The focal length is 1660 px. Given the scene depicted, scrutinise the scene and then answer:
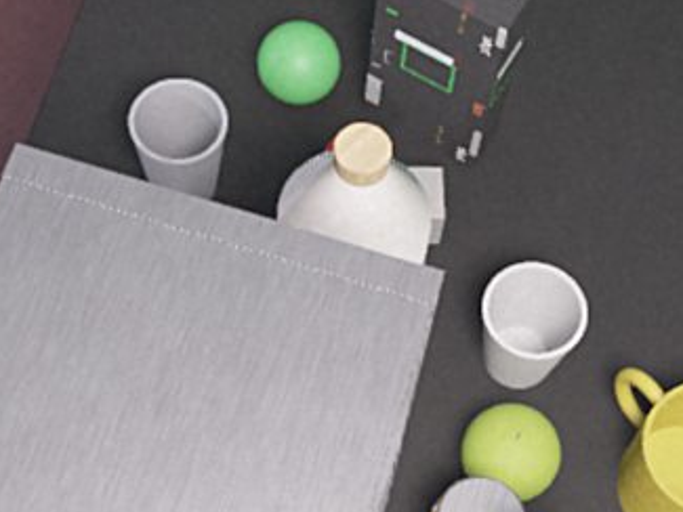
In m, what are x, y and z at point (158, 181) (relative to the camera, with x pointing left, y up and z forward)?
(0.126, 0.051, 1.161)

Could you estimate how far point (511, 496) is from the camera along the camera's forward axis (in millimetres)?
1029

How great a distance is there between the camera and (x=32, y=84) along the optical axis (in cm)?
222.0

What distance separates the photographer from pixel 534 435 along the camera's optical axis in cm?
108.4

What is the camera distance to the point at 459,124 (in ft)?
3.91

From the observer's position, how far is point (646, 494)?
1.07 meters

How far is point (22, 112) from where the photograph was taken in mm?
2202

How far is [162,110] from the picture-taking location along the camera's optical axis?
3.833ft

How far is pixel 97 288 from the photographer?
73.3 cm

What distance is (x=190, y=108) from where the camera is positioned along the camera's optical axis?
1170 mm
